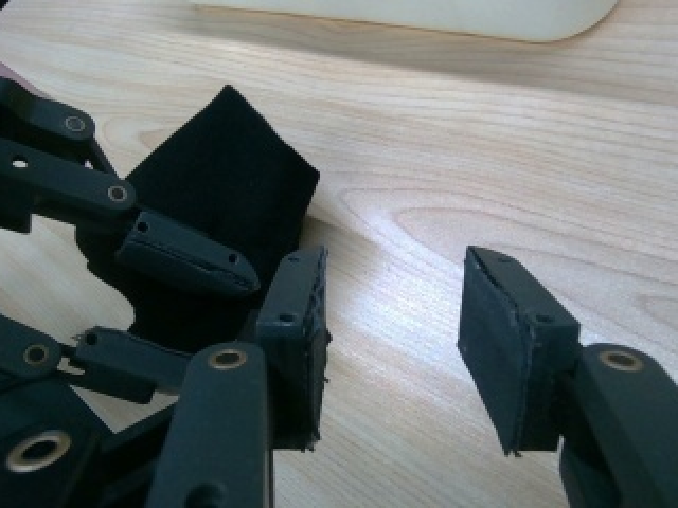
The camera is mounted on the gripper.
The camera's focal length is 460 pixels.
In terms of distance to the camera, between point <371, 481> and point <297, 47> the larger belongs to point <297, 47>.
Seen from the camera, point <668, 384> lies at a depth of 2.4 in.
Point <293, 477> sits 6.2 in from the camera.
